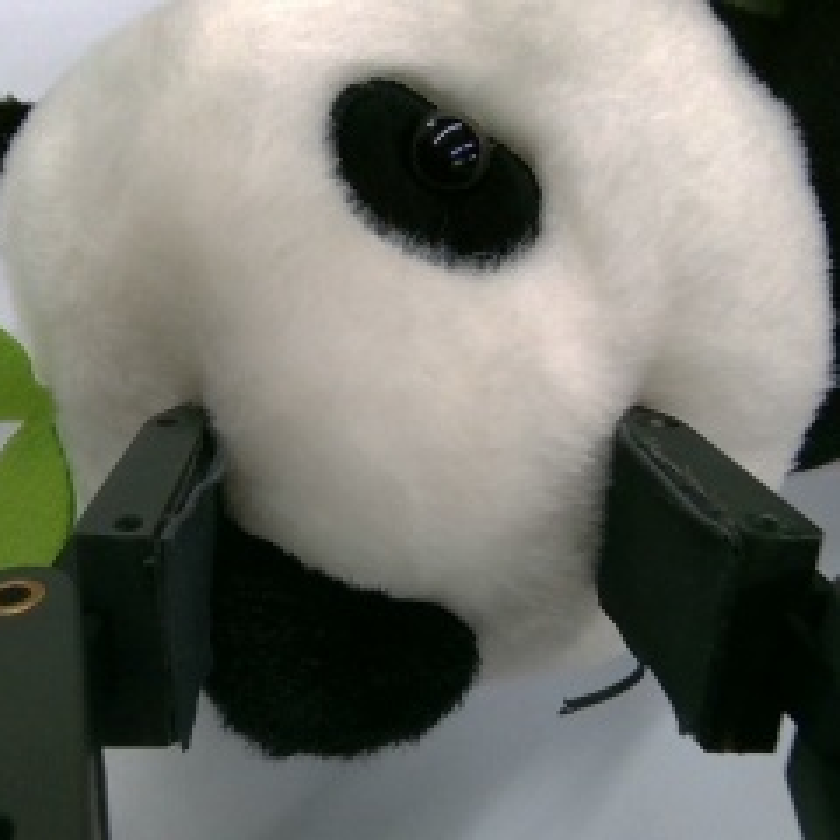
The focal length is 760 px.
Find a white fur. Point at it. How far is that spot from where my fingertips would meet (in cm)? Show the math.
Where the fingertips would meet: pixel (408, 470), depth ~ 11.4 cm
White fur: pixel (418, 390), depth ~ 10.9 cm
Forward = object depth - fingertip depth = 10.9 - 11.4 = -0.5 cm
Right of the fingertips ~ 0.1 cm
Down from the fingertips ~ -1.2 cm
Straight-line distance = sqrt(forward**2 + right**2 + down**2) = sqrt((-0.5)**2 + 0.1**2 + (-1.2)**2) = 1.3 cm
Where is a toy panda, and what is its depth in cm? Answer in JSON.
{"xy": [411, 229], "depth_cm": 10.9}
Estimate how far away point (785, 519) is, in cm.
7.2
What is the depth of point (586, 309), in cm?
11.2
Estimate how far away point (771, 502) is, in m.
0.076
